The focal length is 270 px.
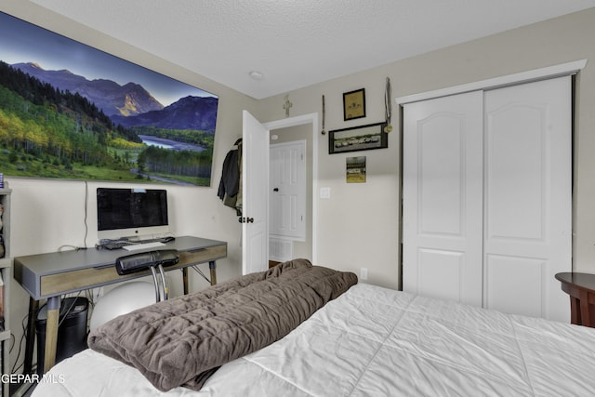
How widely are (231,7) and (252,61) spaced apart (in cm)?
73

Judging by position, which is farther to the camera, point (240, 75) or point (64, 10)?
point (240, 75)

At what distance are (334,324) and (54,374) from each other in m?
0.92

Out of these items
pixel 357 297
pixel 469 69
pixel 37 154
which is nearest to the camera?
pixel 357 297

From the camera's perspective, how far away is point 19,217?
1702 mm

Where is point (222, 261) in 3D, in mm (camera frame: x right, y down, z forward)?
(-858, 724, 3039)

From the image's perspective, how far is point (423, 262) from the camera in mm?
2332

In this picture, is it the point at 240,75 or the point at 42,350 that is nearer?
the point at 42,350

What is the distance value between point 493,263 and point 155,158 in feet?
9.72

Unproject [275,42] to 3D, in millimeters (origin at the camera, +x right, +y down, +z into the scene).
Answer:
(-180, -1286, 2184)

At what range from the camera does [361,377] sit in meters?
0.77

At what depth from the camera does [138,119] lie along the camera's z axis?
2.25 meters

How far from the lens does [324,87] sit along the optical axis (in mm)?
2889

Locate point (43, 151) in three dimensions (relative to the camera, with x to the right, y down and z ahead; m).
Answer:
(-1.68, -0.31, 1.75)

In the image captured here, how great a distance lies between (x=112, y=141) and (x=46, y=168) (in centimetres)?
46

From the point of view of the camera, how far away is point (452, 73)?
2.22 metres

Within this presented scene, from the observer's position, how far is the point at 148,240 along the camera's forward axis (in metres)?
2.25

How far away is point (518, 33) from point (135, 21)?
284 centimetres

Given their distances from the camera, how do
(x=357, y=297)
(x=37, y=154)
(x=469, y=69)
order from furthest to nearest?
(x=469, y=69), (x=37, y=154), (x=357, y=297)

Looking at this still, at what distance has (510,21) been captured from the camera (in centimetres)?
193

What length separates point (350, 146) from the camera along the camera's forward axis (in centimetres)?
271

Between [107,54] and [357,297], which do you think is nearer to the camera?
[357,297]

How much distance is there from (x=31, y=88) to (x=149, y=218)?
1106mm
